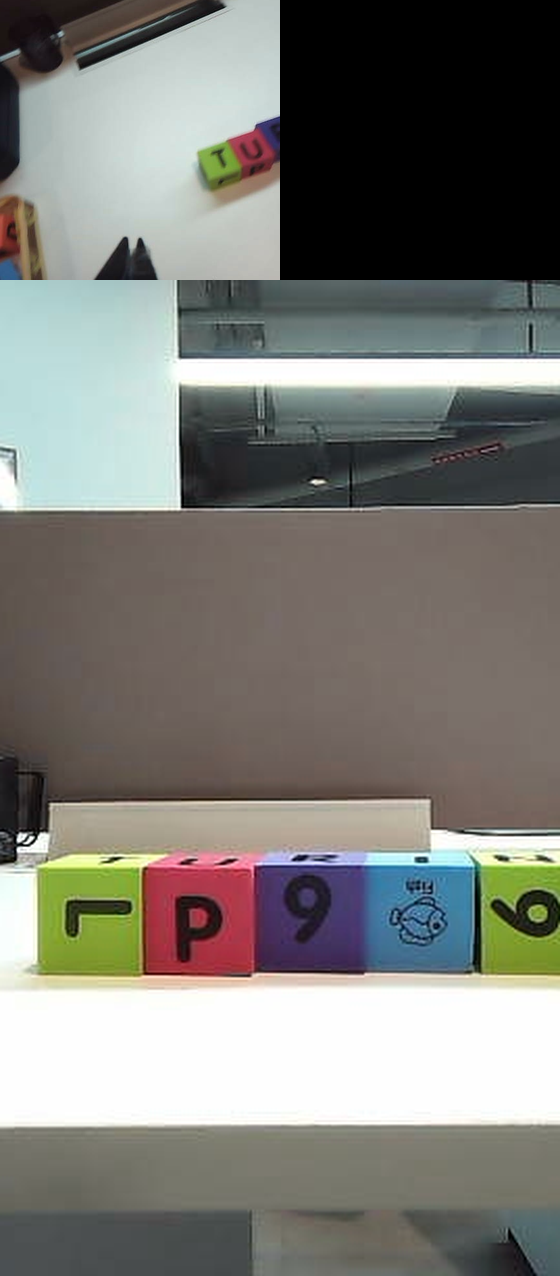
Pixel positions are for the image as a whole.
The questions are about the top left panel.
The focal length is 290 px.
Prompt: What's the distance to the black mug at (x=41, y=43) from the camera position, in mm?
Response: Roughly 639 mm.

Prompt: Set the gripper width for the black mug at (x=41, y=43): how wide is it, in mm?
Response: Roughly 97 mm.

